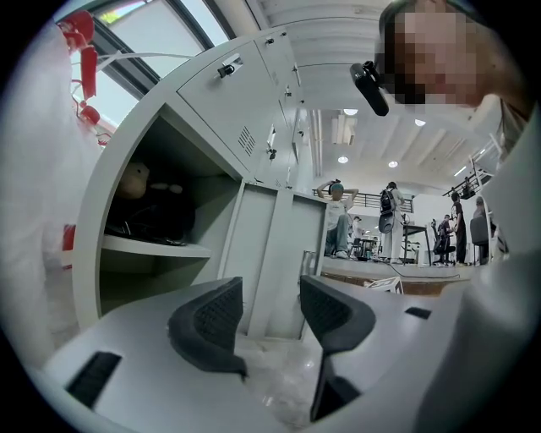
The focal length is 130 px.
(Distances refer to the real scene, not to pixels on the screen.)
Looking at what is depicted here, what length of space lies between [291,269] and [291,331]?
0.618 feet

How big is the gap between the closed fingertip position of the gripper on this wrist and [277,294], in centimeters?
24.4

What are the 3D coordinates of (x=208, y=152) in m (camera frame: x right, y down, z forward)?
(-0.129, -0.132, 0.234)

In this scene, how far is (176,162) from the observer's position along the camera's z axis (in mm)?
312

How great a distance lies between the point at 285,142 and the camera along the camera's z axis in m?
0.605

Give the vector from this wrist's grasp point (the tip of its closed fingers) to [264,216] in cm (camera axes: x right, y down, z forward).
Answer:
(-2.5, -5.4, 21.8)

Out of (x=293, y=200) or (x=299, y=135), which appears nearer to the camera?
(x=293, y=200)

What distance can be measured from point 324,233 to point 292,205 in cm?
11.6

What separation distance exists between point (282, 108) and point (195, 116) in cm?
53.7

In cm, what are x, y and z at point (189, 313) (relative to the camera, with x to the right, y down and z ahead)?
(-3.8, 4.6, 4.6)

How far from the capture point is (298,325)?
0.287 metres

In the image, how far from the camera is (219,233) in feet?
1.094

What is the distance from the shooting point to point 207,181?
0.394 meters

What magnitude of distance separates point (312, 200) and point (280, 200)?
0.096 meters

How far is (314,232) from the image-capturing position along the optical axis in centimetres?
33.8

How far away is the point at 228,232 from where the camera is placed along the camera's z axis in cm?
30.9

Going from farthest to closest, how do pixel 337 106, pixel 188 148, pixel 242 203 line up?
pixel 337 106, pixel 242 203, pixel 188 148

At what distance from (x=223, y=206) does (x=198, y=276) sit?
21.8 centimetres

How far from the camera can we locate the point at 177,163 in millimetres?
318

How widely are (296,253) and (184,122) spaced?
369 millimetres

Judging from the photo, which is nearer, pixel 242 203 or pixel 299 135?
pixel 242 203

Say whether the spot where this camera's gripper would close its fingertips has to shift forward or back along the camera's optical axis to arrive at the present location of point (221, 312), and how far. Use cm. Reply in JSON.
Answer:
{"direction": "back", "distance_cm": 4.3}

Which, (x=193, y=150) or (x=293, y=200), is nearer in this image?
(x=193, y=150)

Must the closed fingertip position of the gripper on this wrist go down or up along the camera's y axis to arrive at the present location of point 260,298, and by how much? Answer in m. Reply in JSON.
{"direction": "down", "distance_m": 0.151}

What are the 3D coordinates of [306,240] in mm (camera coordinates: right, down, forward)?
(97, 66, 334)

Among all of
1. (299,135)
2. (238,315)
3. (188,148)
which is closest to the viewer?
(238,315)

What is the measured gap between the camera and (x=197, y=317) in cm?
4.7
